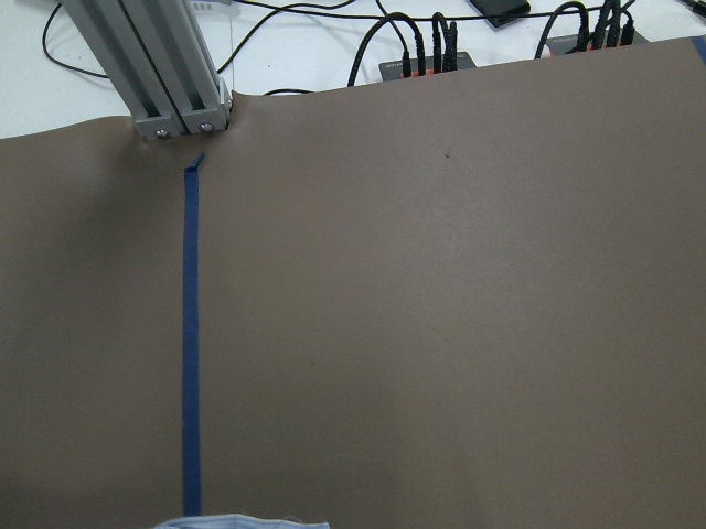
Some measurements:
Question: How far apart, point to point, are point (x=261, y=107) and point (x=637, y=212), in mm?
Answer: 279 millimeters.

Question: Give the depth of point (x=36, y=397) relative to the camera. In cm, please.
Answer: 30.8 centimeters.

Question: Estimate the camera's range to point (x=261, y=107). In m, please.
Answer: 0.394 meters.

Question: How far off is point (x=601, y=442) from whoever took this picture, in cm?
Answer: 27.9 centimeters.

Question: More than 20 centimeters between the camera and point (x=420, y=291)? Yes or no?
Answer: Yes.

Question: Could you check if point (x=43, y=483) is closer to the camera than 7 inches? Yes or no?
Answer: No.

